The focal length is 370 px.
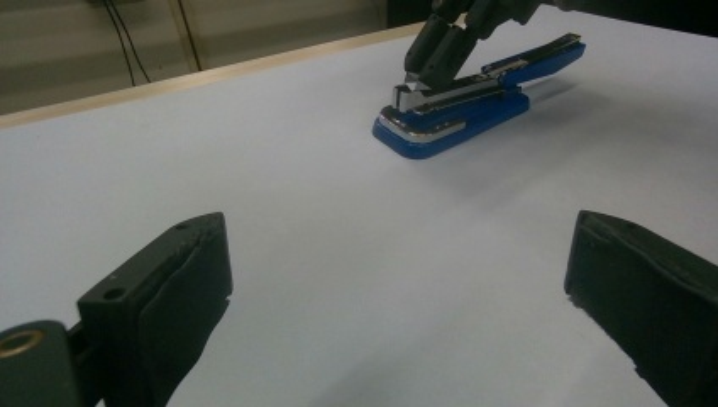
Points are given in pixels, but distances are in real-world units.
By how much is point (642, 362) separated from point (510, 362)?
82 mm

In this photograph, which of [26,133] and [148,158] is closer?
[148,158]

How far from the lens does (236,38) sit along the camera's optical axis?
137.9 cm

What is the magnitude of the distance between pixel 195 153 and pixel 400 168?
148 mm

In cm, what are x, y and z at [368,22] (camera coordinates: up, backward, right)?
(82.5, -167.6, 5.0)

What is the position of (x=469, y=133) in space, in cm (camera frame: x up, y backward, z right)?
(5.1, -27.0, 8.3)

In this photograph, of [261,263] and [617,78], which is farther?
[617,78]

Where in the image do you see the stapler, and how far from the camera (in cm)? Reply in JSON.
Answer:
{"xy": [474, 111], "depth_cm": 27.9}

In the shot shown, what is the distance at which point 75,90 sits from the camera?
1.133 metres

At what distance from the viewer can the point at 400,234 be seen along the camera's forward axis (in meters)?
0.199

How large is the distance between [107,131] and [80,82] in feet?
3.654

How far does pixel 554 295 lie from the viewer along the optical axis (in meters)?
0.168

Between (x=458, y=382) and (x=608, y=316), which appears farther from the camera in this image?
(x=458, y=382)

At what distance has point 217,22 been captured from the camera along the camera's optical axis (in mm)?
1317

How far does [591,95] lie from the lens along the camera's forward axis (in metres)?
0.328

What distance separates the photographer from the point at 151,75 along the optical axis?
4.146 ft

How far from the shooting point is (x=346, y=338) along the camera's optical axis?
0.154 m

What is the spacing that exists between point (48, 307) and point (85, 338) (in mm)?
147
